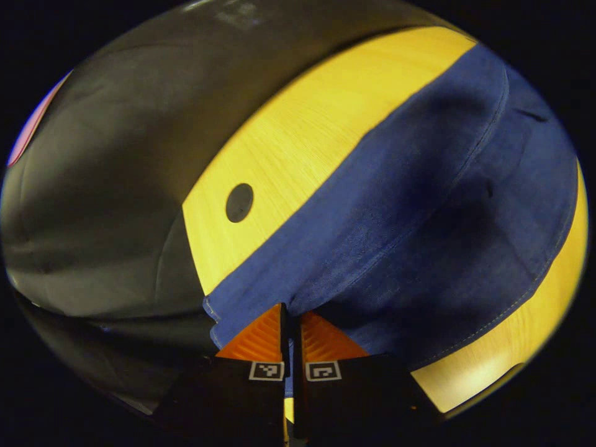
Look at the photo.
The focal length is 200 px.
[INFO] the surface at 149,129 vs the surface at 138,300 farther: The surface at 138,300
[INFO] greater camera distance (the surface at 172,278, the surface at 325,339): The surface at 172,278
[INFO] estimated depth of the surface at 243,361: 6.3 centimetres
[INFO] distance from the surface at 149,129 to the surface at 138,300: 54.0 centimetres
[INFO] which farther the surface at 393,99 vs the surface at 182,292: The surface at 182,292
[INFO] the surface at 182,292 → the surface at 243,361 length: 58.7 centimetres
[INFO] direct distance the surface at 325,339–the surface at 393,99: 31.1 centimetres
